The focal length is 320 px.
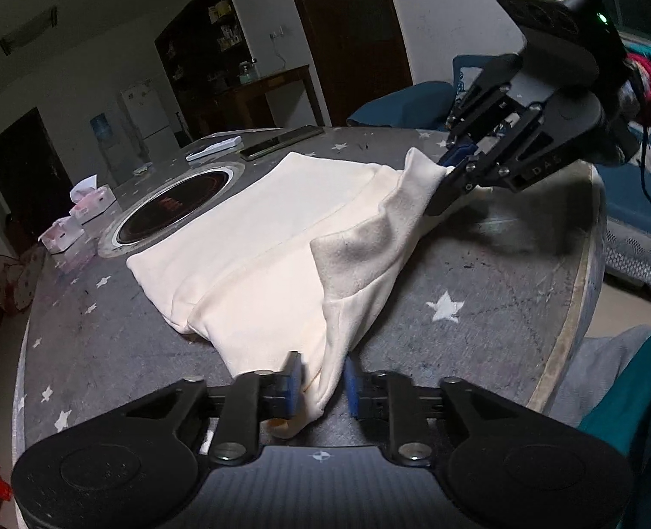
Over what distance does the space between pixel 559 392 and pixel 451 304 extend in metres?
0.088

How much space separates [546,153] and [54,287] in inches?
26.83

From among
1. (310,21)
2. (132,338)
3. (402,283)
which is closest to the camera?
(402,283)

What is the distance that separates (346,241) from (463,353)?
0.290ft

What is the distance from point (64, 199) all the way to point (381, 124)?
4.443 metres

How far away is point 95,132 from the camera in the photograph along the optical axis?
11.126 feet

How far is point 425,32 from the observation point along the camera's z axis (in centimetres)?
149.3

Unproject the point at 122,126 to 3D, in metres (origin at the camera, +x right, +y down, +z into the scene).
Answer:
(-2.936, -2.058, 3.621)

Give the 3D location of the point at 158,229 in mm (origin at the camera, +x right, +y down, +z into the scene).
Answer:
(-257, -57, 441)

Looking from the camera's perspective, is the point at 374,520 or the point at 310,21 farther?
the point at 310,21

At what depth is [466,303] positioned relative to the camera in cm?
18.4

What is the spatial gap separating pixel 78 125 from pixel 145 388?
16.245 feet

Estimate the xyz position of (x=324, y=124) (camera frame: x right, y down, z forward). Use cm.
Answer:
(-0.4, -124.6, 263.4)

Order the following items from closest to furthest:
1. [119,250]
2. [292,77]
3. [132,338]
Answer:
1. [132,338]
2. [119,250]
3. [292,77]

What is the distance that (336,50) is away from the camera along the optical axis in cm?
215.2

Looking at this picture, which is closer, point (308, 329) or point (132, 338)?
point (308, 329)

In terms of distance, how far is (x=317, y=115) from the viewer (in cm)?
260.7

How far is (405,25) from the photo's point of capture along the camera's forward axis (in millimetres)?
1546

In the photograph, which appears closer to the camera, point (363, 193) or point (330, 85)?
point (363, 193)

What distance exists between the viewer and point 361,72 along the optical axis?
212.1 centimetres

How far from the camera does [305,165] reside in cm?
41.7

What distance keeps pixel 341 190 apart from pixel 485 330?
219mm

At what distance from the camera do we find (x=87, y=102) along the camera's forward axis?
3127mm
